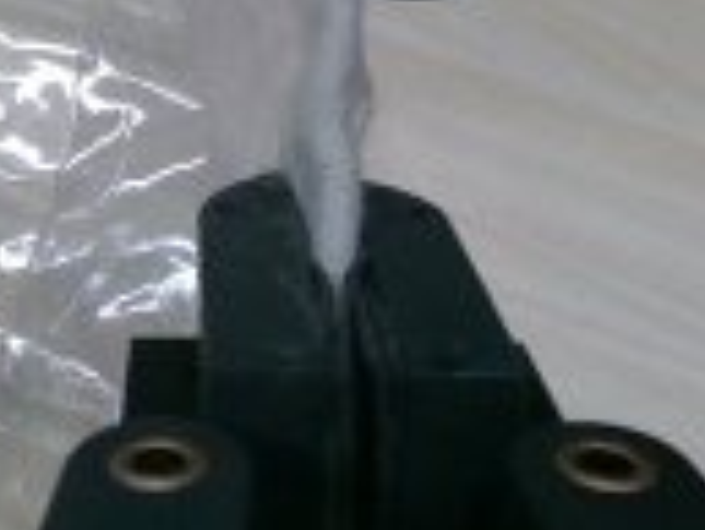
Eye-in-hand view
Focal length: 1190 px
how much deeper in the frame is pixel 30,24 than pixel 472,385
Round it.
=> About 23 centimeters
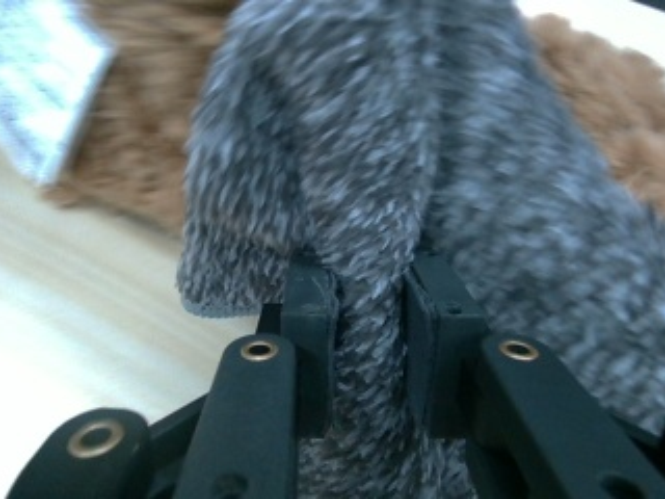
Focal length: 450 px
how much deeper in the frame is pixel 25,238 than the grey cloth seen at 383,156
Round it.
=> About 11 centimeters
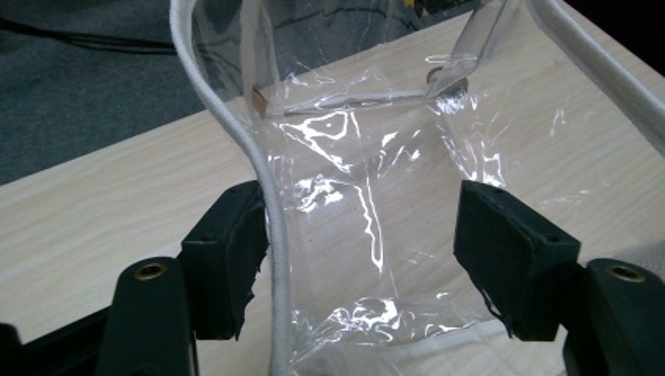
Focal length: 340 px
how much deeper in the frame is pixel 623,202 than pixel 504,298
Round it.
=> About 25 centimeters
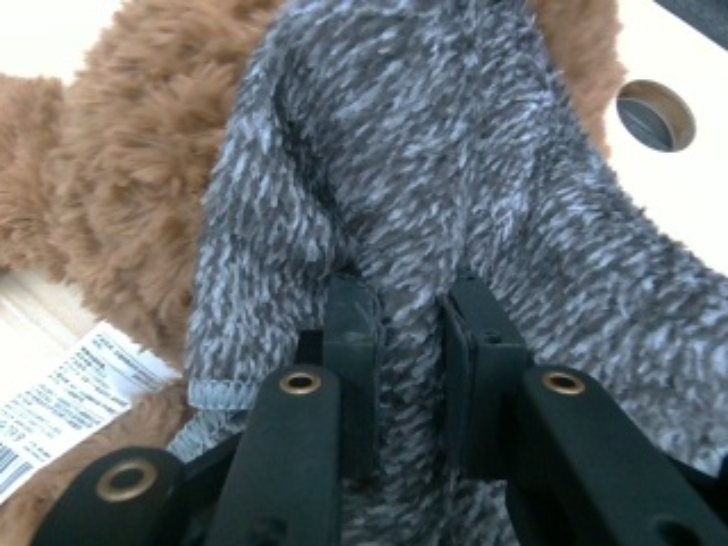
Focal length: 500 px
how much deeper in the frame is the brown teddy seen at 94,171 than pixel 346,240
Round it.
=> About 5 centimeters
